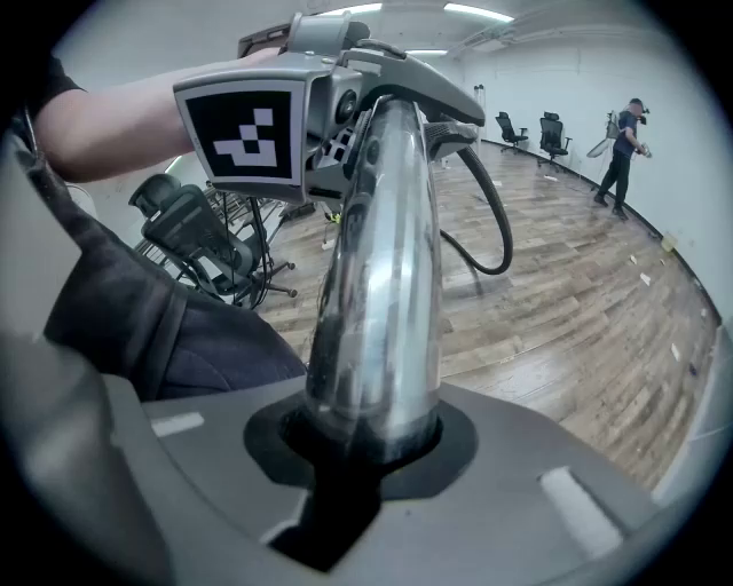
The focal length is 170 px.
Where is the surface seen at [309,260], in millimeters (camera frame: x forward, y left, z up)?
(1811, 625, 308)

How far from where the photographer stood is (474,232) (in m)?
1.361

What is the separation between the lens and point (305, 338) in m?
1.135

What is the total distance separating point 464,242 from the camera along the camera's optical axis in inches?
52.01

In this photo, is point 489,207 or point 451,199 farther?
point 451,199

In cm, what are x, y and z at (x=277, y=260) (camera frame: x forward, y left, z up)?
(205.1, 114.3, 36.3)

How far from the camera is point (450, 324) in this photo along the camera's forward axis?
0.915m

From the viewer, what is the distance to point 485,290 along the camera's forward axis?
984 millimetres

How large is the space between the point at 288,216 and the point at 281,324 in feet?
8.030

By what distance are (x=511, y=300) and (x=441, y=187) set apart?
206.3 centimetres

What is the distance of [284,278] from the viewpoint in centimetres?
171.9

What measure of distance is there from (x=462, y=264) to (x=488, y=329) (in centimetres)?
53.1

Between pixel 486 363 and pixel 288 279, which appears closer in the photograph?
pixel 486 363

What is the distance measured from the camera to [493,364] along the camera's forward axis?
700mm

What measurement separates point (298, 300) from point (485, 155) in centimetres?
524.2

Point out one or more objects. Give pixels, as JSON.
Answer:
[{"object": "wand", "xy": [377, 308]}]

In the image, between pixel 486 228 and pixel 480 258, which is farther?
pixel 486 228

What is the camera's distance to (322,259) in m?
1.747
